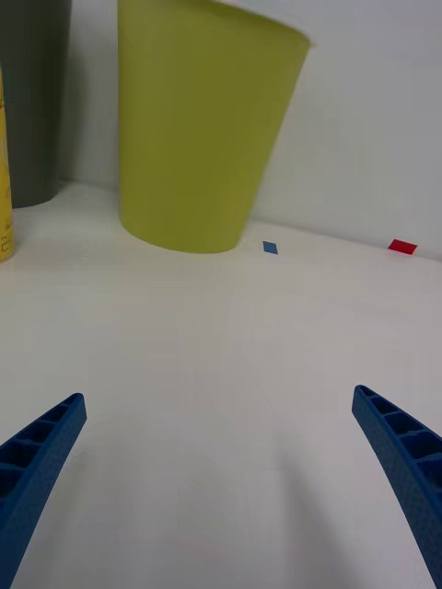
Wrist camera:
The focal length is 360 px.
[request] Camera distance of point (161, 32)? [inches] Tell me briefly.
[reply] Looking through the camera, point (161, 32) is about 11.9 inches away.
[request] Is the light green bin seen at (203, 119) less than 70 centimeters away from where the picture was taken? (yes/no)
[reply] Yes.
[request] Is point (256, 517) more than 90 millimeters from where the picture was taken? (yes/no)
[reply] Yes.
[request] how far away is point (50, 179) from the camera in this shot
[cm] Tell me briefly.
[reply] Point (50, 179) is at a depth of 44.4 centimeters.
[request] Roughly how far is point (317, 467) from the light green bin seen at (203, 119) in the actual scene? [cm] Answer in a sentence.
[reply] The vector from point (317, 467) to the light green bin seen at (203, 119) has a length of 30.3 centimeters.
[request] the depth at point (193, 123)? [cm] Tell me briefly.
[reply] The camera sees point (193, 123) at a depth of 33.9 centimeters.
